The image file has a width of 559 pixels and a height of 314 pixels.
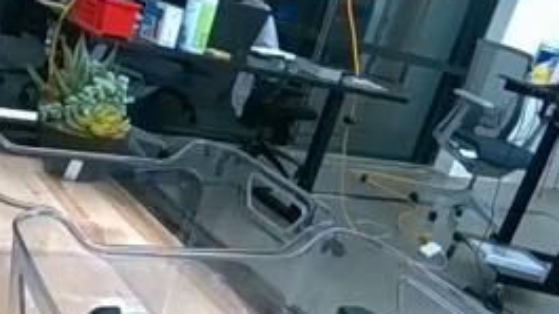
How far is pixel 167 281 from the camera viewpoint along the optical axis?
43.0cm

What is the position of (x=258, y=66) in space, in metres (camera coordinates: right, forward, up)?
(-0.103, 2.941, 0.374)

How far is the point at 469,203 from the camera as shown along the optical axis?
4.46 metres

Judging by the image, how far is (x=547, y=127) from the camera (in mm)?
3674

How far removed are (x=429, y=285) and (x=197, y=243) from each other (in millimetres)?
260

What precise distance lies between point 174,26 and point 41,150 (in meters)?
1.97

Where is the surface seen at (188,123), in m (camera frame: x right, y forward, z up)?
(-0.554, 4.098, 0.196)

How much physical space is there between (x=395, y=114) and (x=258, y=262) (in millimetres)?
4981

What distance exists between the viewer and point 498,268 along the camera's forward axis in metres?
3.38

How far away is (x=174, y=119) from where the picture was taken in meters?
4.09

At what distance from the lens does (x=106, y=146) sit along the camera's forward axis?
2.327 feet

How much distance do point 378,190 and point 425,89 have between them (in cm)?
115.1

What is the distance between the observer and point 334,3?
4621 millimetres

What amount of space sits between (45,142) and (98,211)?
114mm

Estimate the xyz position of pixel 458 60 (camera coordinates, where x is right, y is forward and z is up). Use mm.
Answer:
(1340, 5638, 729)

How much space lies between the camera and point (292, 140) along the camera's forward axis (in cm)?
421.8

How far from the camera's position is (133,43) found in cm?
247.5
